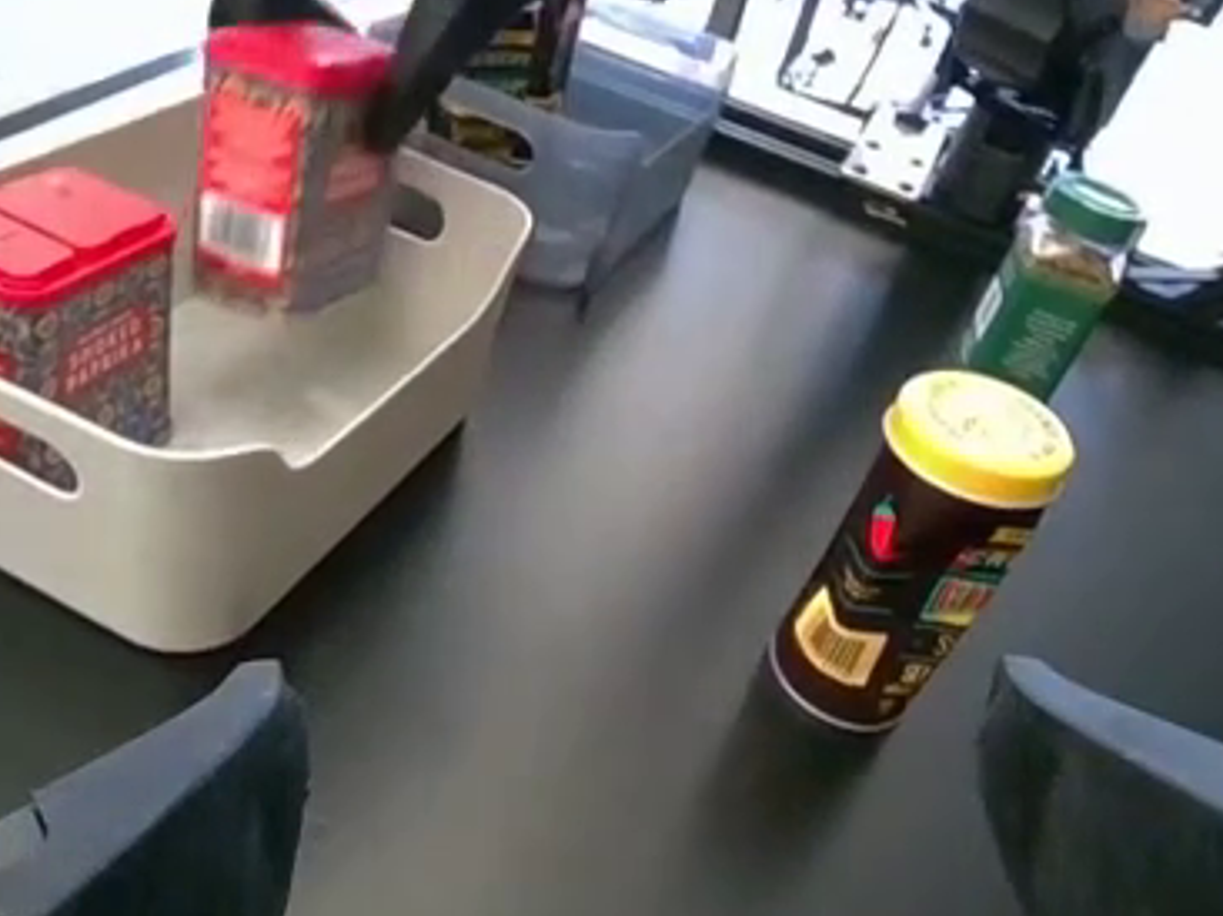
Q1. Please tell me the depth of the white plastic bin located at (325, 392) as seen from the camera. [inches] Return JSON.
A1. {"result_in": 16.2}

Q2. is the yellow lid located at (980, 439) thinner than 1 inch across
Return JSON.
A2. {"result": false}

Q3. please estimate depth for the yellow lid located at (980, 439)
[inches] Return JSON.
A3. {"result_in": 11.2}

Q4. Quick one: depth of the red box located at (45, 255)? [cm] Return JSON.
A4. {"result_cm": 29.2}

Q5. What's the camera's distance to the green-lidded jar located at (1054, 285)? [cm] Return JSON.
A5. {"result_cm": 47.3}

